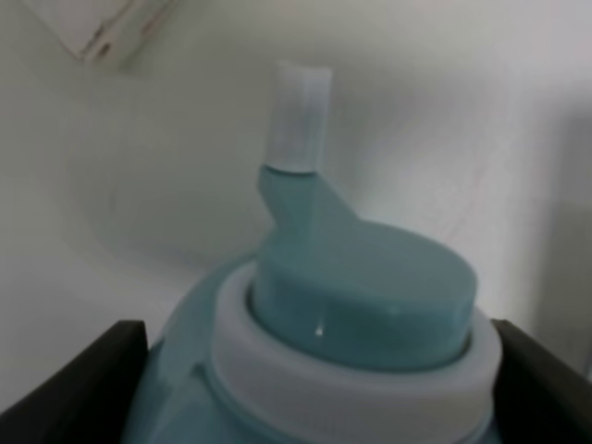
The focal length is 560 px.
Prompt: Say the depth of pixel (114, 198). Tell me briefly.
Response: Pixel (114, 198) is at a depth of 19 cm.

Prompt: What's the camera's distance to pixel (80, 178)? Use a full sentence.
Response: The estimated depth of pixel (80, 178) from the camera is 19 cm.

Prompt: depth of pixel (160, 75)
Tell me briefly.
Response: Pixel (160, 75) has a depth from the camera of 18 cm.

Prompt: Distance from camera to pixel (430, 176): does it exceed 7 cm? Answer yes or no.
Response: yes

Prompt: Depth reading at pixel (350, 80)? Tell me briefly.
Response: Pixel (350, 80) sits 17 cm from the camera.

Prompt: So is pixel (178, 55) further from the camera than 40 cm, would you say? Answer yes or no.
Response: no

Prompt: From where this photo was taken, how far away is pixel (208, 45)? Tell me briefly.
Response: The picture puts pixel (208, 45) at a depth of 17 cm.

